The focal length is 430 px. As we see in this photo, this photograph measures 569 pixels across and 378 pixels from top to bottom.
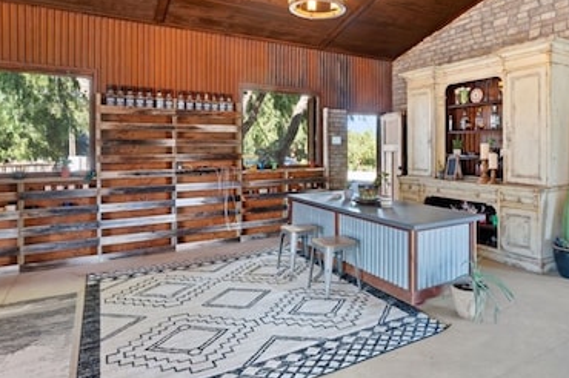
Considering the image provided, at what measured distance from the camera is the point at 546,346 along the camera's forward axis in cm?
299

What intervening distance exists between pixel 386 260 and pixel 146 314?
2.21m

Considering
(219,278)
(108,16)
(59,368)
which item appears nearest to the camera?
(59,368)

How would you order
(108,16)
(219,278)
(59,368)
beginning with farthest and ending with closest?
(108,16) → (219,278) → (59,368)

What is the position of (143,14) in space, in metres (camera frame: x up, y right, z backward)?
(2.41, -1.87, -6.07)

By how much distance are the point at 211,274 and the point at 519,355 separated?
136 inches

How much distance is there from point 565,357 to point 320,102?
18.2ft

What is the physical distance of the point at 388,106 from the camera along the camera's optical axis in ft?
26.6

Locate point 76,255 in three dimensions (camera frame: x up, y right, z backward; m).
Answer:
(-0.83, -2.63, -6.29)

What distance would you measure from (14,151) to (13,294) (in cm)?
195

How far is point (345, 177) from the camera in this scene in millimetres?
7780

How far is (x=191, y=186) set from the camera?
6.68m

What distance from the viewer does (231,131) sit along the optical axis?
6.77 meters

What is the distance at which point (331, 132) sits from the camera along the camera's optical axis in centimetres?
753

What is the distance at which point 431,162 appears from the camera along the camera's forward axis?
249 inches

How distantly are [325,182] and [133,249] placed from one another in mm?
3097

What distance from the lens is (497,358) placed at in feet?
9.47

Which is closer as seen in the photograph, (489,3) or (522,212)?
(522,212)

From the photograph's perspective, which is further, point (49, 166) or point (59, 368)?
point (49, 166)

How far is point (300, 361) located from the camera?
312 centimetres

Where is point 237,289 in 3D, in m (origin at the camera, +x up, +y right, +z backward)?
(-1.02, -0.44, -4.73)

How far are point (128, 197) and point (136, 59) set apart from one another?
6.34 feet

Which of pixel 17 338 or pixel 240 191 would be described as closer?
pixel 17 338
